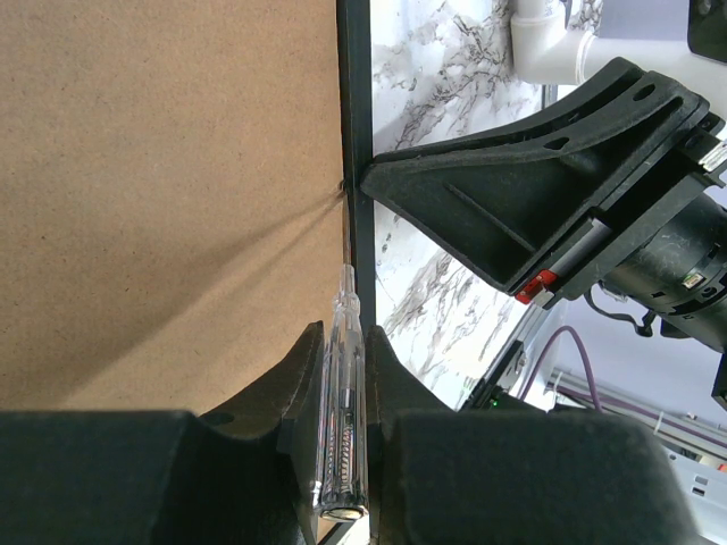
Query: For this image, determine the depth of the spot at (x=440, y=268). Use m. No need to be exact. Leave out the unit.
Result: 0.33
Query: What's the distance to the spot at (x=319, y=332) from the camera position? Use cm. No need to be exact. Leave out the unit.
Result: 14
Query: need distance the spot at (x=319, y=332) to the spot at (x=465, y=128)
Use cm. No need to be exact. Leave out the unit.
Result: 21
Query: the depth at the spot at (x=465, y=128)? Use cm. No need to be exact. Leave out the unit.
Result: 29
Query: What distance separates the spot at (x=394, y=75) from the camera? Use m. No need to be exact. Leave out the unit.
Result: 0.22
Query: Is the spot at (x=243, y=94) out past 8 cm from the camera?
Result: yes
